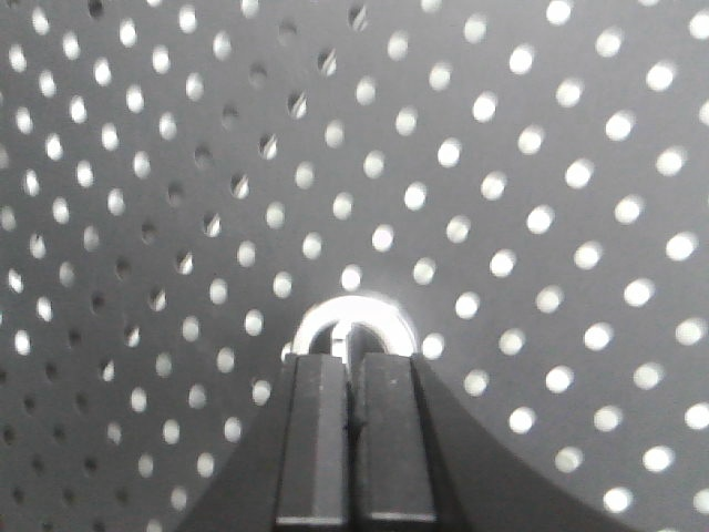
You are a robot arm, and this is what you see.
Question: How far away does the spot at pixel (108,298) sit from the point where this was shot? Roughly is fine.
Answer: about 181 mm

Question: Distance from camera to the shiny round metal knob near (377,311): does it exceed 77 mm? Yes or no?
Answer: yes

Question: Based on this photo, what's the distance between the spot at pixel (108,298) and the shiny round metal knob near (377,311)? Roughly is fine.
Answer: about 90 mm

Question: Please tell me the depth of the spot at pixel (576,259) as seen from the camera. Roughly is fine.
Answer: about 155 mm

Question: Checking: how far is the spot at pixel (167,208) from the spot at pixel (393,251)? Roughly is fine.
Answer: about 81 mm

